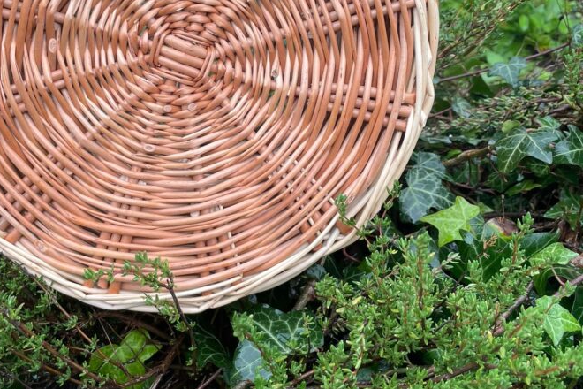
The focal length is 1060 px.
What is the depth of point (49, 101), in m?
0.831
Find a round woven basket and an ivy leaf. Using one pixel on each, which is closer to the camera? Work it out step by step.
Round woven basket: pixel (174, 41), depth ≈ 87.8 cm
Ivy leaf: pixel (268, 339), depth ≈ 77.4 cm
Depths: 77.4 < 87.8
Answer: ivy leaf
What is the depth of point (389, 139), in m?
0.788
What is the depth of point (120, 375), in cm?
79.5
